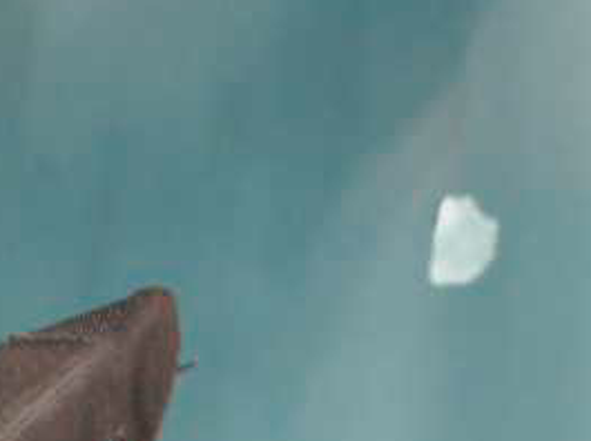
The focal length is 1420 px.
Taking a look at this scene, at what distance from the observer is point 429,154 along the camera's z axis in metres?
0.279

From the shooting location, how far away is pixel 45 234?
274 mm

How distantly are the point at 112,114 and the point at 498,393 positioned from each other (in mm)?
93

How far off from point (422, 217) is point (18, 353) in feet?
0.493

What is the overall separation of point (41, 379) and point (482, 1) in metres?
0.187

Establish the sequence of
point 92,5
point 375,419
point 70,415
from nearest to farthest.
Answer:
point 70,415 < point 375,419 < point 92,5

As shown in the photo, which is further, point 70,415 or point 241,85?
point 241,85

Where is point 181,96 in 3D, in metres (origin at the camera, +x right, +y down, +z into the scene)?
(-0.022, -0.024, 0.284)

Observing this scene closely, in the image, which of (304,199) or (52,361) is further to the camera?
(304,199)

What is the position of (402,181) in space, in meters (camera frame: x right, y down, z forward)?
(0.021, -0.008, 0.277)

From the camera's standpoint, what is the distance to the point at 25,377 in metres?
0.125

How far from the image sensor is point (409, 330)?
0.266 m

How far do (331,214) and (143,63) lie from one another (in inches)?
1.94

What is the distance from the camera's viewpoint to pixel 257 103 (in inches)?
11.17

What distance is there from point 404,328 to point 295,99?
0.171 ft

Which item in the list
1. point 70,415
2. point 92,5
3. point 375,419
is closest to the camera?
point 70,415

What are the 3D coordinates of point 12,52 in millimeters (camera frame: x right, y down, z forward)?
(-56, -33, 288)

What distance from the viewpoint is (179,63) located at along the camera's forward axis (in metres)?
0.287

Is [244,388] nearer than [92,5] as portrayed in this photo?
Yes

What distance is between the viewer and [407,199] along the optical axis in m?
0.276

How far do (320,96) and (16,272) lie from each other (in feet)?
0.222

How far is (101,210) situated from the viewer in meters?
0.276

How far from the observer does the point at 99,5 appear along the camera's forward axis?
29.2 centimetres
